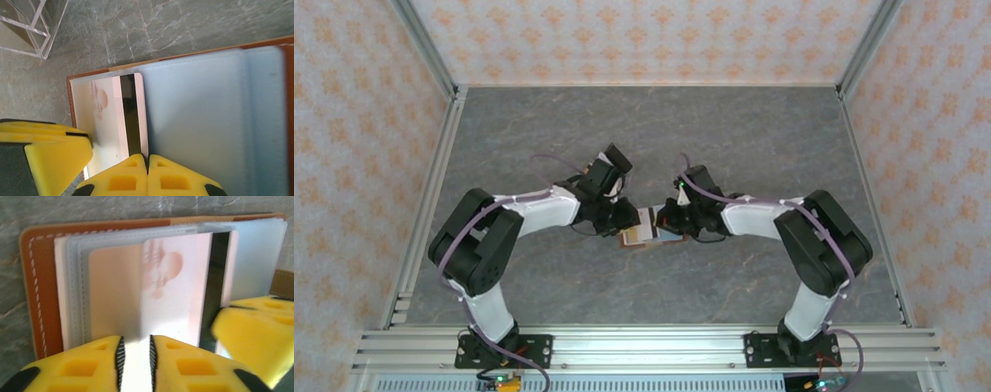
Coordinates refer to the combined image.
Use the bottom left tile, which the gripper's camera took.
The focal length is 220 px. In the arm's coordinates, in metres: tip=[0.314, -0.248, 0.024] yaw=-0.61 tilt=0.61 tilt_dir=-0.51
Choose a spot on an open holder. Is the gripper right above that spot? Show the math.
Open holder: at (36, 286)
Spot straight below the gripper: (132, 342)
Gap right in the image ≈ -0.032 m
Gap up in the image ≈ 0.034 m
Image right, in the arm's axes = (cos(yaw), sin(yaw)) = (cos(-0.61), sin(-0.61)) = (0.820, -0.573)
Image up, in the arm's axes = (-sin(yaw), cos(yaw)) = (0.573, 0.820)
Move = gap right × image right + gap up × image up = -0.032 × (0.820, -0.573) + 0.034 × (0.573, 0.820) = (-0.007, 0.046) m
New position = tip + move = (0.314, -0.248) + (-0.007, 0.046) = (0.307, -0.202) m
Length of the move = √((-0.007)² + 0.046²) = 0.047 m
Lined up (within 0.02 m)? 0.047 ≥ 0.02, so no
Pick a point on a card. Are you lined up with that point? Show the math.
Card: at (146, 291)
Spot straight below the gripper: (132, 342)
Gap right in the image ≈ 0.008 m
Gap up in the image ≈ 0.022 m
Image right, in the arm's axes = (cos(yaw), sin(yaw)) = (cos(-0.61), sin(-0.61)) = (0.820, -0.573)
Image up, in the arm's axes = (-sin(yaw), cos(yaw)) = (0.573, 0.820)
Move = gap right × image right + gap up × image up = 0.008 × (0.820, -0.573) + 0.022 × (0.573, 0.820) = (0.019, 0.013) m
New position = tip + move = (0.314, -0.248) + (0.019, 0.013) = (0.333, -0.235) m
Length of the move = √(0.019² + 0.013²) = 0.023 m
Lined up (within 0.02 m)? 0.023 ≥ 0.02, so no
